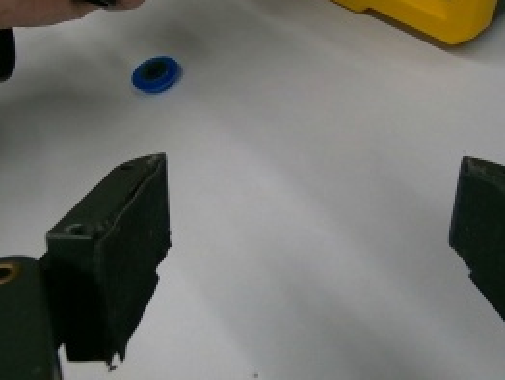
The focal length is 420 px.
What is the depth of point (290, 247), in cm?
18.0
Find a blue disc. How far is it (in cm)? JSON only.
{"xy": [155, 76], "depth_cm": 25.8}
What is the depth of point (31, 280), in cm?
6.2
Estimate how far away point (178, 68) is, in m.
0.263
